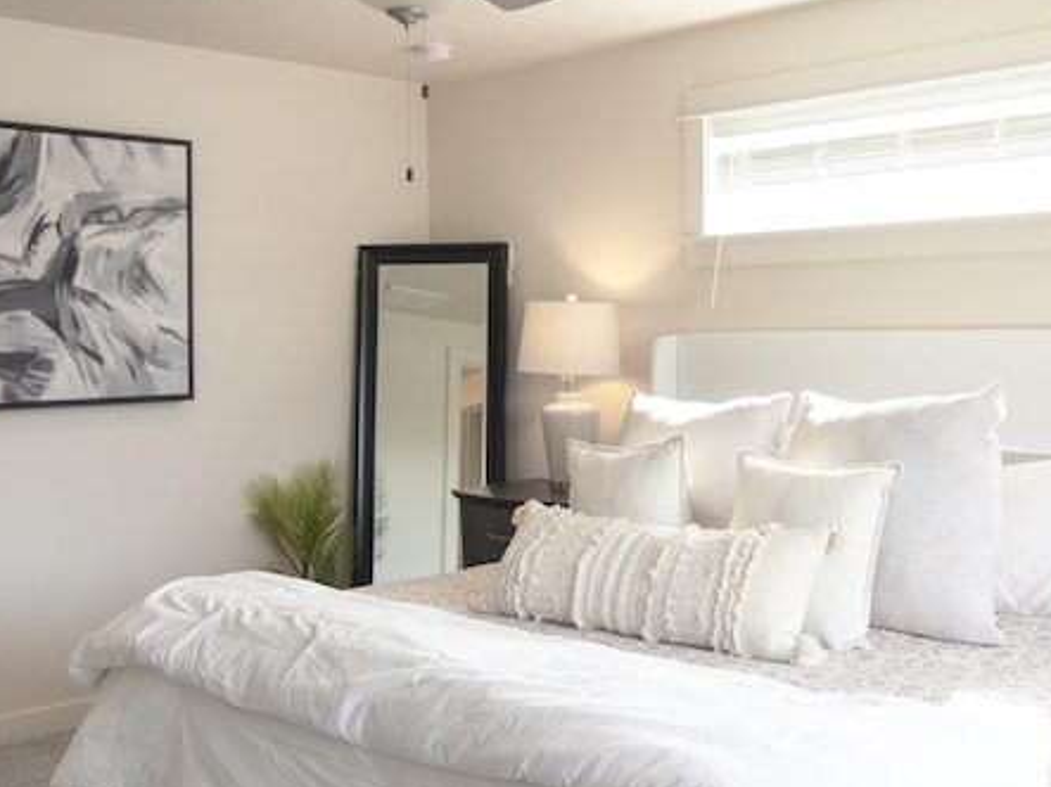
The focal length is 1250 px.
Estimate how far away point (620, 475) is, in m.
3.260
